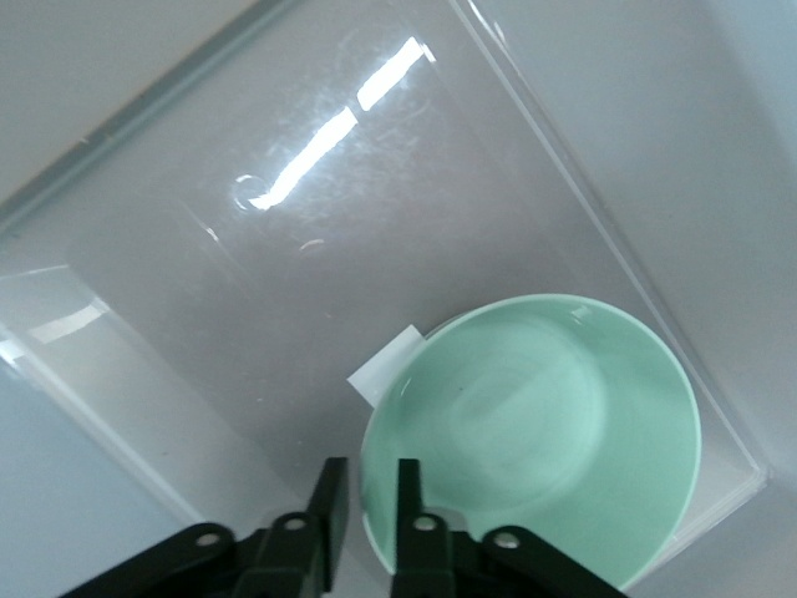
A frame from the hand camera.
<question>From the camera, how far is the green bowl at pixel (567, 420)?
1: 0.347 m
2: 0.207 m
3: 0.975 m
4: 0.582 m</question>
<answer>2</answer>
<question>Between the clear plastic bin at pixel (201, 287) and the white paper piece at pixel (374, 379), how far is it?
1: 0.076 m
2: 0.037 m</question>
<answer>1</answer>
